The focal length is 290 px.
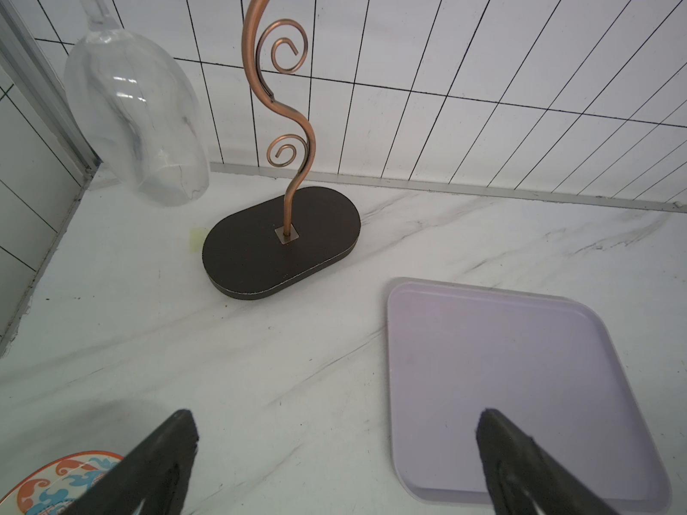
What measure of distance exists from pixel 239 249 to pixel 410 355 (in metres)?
0.233

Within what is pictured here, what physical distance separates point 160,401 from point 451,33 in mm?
475

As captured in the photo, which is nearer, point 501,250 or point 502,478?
point 502,478

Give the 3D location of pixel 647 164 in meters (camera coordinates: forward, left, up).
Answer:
(0.509, -0.507, 0.147)

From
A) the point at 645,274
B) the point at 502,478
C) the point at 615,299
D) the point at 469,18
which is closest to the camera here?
the point at 502,478

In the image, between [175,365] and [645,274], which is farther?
[645,274]

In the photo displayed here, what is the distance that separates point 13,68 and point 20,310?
0.262m

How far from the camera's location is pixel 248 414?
0.283 meters

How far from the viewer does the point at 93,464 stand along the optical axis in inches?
8.28

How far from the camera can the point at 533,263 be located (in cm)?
45.4

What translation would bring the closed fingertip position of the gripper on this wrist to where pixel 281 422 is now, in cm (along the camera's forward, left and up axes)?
(19.0, 5.7, -10.3)

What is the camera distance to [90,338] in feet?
0.937

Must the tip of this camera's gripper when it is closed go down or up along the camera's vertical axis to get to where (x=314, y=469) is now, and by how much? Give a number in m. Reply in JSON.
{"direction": "down", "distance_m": 0.137}

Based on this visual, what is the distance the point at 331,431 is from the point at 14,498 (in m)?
0.241

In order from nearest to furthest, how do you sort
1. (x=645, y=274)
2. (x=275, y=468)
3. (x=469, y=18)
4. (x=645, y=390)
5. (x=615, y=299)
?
1. (x=275, y=468)
2. (x=469, y=18)
3. (x=645, y=390)
4. (x=615, y=299)
5. (x=645, y=274)

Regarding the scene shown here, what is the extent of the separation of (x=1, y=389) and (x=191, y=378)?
6.47 inches

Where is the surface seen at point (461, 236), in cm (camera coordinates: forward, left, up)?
(45.3, -17.9, 3.0)

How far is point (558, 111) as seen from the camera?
16.45 inches

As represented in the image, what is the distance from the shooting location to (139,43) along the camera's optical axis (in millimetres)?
152

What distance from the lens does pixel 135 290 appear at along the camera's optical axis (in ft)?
1.039

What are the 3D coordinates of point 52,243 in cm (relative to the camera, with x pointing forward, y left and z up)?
(34.7, 36.7, 1.6)

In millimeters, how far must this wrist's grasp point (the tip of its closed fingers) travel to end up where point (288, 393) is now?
226

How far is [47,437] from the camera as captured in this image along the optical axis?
0.242 meters

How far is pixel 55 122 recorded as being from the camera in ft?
1.233

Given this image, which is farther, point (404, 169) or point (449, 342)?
point (404, 169)

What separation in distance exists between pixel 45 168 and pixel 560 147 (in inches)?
29.21

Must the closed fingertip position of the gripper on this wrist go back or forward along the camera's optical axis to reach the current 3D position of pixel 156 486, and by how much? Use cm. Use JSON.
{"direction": "back", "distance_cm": 2.3}
